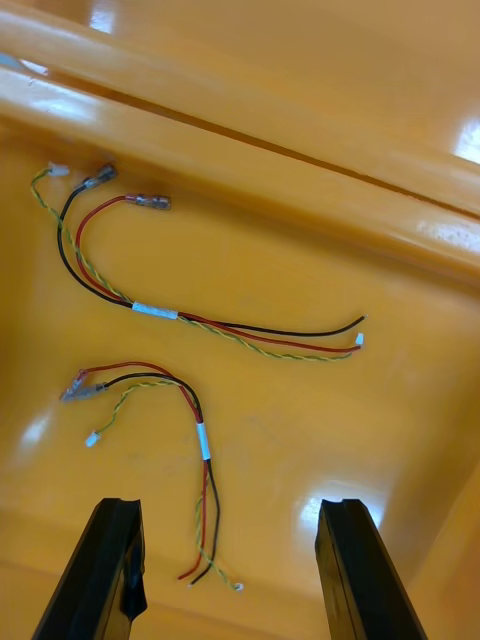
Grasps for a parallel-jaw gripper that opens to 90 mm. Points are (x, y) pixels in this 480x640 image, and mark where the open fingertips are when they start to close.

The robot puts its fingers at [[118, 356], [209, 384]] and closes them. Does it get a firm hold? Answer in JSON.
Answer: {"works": false, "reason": "slips"}

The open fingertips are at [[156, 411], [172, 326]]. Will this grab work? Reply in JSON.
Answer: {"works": true}

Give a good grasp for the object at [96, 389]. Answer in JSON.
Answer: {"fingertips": [[143, 395], [145, 343]]}

